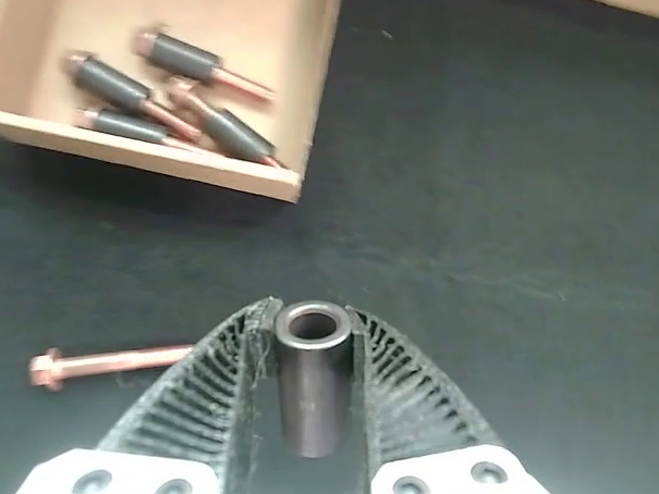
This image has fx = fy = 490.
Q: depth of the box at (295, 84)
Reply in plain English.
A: From the lens, the box at (295, 84) is about 288 millimetres away.
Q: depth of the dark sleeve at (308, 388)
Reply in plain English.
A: From the lens, the dark sleeve at (308, 388) is about 117 millimetres away.
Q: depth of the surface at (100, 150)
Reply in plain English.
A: From the lens, the surface at (100, 150) is about 246 millimetres away.
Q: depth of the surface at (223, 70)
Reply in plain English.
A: From the lens, the surface at (223, 70) is about 280 millimetres away.
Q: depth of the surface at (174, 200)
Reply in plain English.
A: From the lens, the surface at (174, 200) is about 279 millimetres away.
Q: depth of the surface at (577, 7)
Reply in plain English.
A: From the lens, the surface at (577, 7) is about 327 millimetres away.
